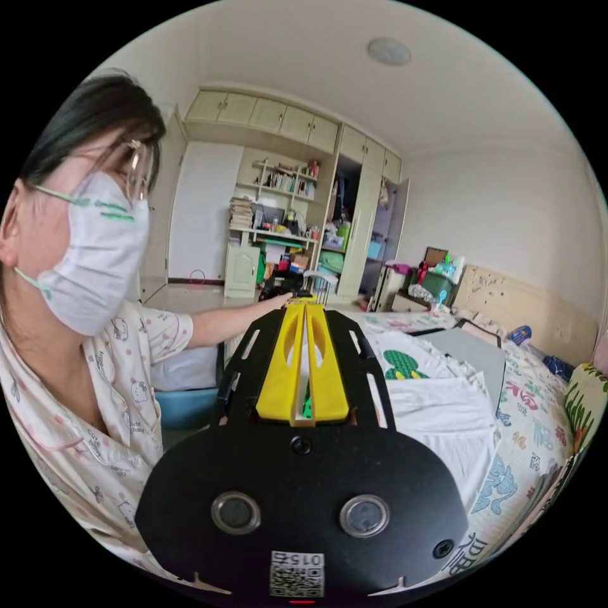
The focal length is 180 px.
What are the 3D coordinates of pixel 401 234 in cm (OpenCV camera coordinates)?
(215.5, -163.1, 339.7)

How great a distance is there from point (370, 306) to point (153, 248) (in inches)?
165.59

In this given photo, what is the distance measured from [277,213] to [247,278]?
1.449m

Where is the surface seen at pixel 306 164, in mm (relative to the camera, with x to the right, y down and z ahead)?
(74, -3208, 3212)

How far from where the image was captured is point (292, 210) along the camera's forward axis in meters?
3.352

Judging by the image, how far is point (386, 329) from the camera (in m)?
1.013

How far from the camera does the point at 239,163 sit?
2.774 meters

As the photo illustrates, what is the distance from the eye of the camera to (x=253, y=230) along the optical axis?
2.742 meters

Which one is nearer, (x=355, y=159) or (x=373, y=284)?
(x=355, y=159)

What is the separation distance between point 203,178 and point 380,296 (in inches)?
167.28

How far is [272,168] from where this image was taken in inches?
114.92

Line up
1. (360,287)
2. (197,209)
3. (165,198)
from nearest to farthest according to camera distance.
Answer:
(165,198) → (197,209) → (360,287)

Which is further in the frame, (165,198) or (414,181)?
(414,181)

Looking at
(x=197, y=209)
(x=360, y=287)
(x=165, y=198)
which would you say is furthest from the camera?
(x=360, y=287)

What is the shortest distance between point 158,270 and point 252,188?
2.427 m

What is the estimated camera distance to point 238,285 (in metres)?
3.028

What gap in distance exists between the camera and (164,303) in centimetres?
238.1

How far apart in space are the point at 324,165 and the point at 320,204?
0.926 meters

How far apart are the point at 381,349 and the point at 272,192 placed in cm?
363.7

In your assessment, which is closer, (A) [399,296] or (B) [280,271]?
(A) [399,296]

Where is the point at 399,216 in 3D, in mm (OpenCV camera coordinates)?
(2184, -2103, 3407)

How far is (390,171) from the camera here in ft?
10.280

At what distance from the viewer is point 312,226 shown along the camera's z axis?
341.0cm
